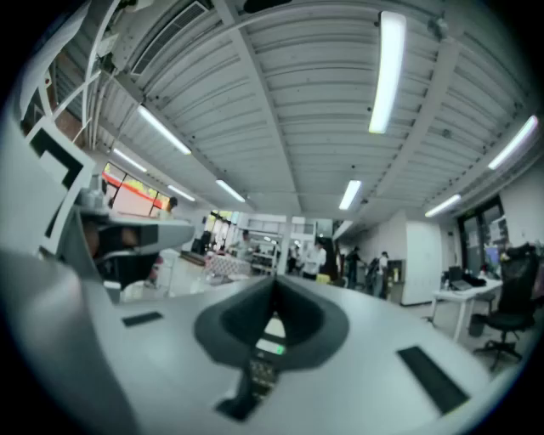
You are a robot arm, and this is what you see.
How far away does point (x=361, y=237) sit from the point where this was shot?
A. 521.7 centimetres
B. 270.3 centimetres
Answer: A
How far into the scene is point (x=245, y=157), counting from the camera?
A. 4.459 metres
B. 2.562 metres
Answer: B
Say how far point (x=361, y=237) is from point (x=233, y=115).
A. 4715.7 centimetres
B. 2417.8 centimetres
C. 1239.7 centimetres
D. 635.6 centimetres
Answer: D
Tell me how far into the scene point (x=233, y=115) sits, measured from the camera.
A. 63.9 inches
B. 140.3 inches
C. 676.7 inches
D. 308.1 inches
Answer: A
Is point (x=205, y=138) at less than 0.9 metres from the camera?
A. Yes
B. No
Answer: B
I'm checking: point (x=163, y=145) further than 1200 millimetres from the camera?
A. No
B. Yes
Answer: B
